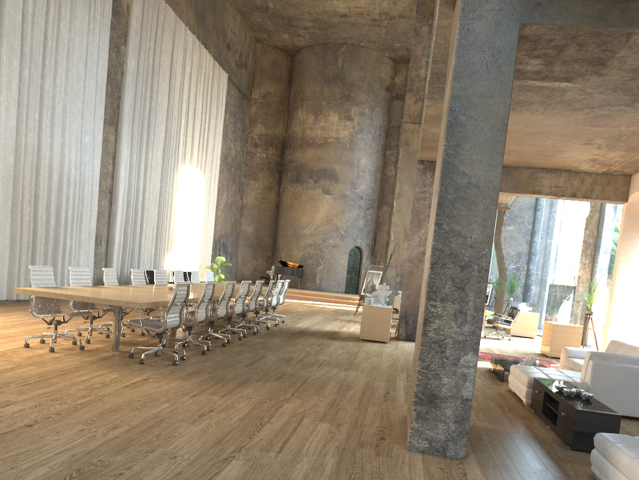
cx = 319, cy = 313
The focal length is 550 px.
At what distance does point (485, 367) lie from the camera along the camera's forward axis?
9163 millimetres

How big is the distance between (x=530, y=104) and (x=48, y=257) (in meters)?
10.2

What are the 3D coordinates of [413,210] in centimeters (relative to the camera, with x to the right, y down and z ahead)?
(200, -222, 1170)

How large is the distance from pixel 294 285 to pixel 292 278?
375 millimetres

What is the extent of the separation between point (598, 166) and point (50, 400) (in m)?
10.3

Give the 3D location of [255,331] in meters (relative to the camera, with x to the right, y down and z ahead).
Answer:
(-1.20, 0.32, 10.26)

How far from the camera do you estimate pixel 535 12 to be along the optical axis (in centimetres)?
397

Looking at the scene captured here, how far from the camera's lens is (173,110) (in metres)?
17.4

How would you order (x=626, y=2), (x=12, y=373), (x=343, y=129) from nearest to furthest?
(x=626, y=2) < (x=12, y=373) < (x=343, y=129)

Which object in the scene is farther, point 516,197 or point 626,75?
point 516,197

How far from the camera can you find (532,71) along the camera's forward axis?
4.83m

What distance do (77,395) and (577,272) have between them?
30889 millimetres

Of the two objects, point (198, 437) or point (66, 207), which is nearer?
point (198, 437)

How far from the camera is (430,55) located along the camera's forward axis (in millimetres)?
11449

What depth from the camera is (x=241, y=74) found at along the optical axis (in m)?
24.0

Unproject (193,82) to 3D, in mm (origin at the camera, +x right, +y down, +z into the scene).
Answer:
(-4316, -7894, 18732)

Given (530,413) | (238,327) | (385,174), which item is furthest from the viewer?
(385,174)

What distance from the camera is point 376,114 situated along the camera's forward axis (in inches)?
1009

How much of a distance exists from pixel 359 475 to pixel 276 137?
25.2 metres

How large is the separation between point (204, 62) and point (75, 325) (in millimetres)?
13802

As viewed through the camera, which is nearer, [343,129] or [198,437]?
[198,437]

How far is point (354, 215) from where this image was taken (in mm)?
25646

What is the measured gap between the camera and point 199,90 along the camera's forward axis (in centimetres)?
1933
